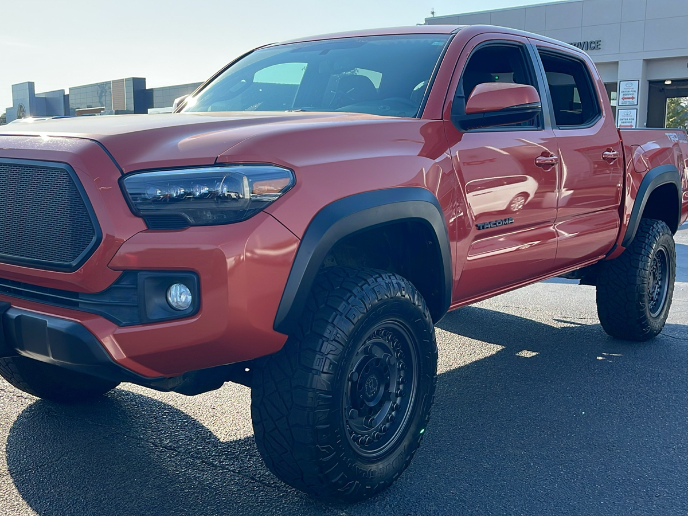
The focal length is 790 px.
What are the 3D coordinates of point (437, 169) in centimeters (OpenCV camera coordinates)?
(40, -38, 339)

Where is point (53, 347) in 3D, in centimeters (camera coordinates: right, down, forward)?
(-94, 29, 252)

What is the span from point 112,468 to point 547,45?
11.0ft

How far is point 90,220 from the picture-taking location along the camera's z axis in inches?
99.4

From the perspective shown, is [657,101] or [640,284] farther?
[657,101]

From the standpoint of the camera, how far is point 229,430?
12.4ft

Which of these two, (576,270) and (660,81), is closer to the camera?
(576,270)

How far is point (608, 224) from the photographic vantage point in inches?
196

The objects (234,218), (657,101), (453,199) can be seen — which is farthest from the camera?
(657,101)

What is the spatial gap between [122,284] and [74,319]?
7.7 inches

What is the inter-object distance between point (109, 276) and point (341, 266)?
931 millimetres

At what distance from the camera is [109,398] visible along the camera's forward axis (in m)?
4.15

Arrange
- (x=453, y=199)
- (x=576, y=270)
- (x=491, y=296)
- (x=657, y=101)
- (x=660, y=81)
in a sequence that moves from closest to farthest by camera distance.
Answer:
(x=453, y=199)
(x=491, y=296)
(x=576, y=270)
(x=660, y=81)
(x=657, y=101)

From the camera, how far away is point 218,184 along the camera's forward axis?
254 cm

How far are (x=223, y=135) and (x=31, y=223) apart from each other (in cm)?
73

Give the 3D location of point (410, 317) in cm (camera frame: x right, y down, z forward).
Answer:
(26, 24, 318)

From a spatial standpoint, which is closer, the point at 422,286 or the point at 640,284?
the point at 422,286

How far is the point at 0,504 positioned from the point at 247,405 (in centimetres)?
147

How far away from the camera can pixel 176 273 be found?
251 centimetres

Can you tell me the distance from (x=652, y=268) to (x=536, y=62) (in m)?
1.90

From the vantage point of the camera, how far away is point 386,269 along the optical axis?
11.8 ft

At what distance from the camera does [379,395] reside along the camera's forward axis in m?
3.16

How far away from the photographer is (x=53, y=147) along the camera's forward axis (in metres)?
2.65
